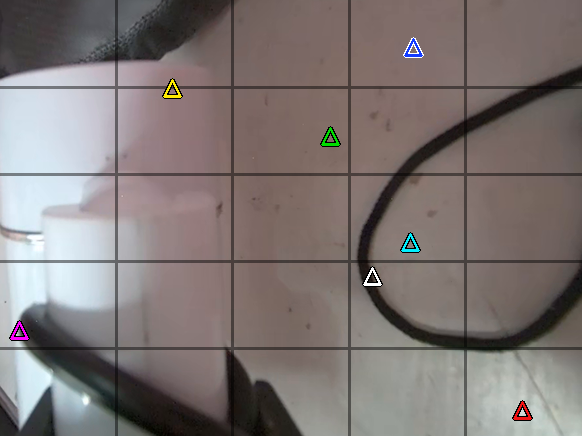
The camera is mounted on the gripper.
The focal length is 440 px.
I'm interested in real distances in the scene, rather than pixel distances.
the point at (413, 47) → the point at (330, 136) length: 3 cm.
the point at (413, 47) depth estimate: 13 cm.
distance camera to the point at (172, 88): 7 cm.
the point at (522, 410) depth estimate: 14 cm.
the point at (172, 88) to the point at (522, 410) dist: 12 cm.
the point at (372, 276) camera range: 15 cm.
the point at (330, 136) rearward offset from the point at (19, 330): 9 cm.
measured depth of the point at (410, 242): 15 cm.
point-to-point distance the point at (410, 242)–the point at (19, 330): 11 cm.
